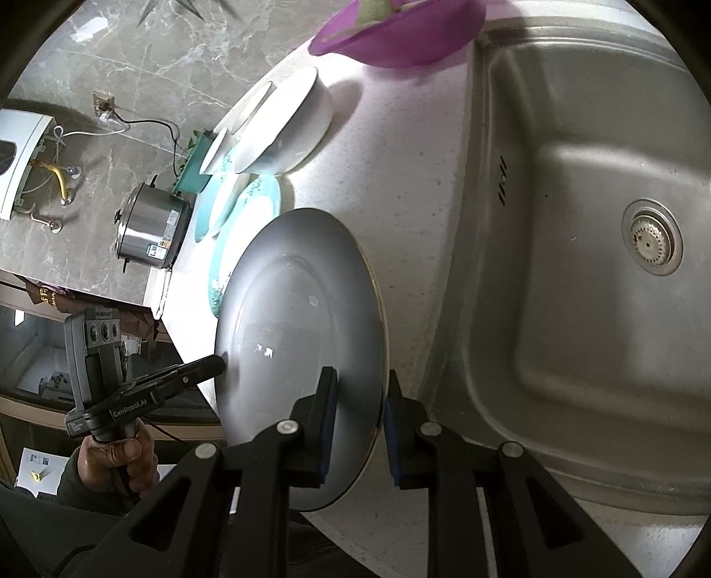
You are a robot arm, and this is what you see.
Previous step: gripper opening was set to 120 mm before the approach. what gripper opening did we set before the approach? 120 mm
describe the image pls A wide-angle kitchen view with a gripper at a plate beside a metal sink, with bowls, more plates and a metal pot further along the counter.
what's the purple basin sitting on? the white counter
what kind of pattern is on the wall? grey marble-like veining
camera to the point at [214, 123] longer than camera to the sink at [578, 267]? Yes.
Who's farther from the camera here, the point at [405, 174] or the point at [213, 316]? point at [213, 316]
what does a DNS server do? It translates domain names into IP addresses.
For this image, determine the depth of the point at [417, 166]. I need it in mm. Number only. 157
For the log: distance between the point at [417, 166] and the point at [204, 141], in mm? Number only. 681
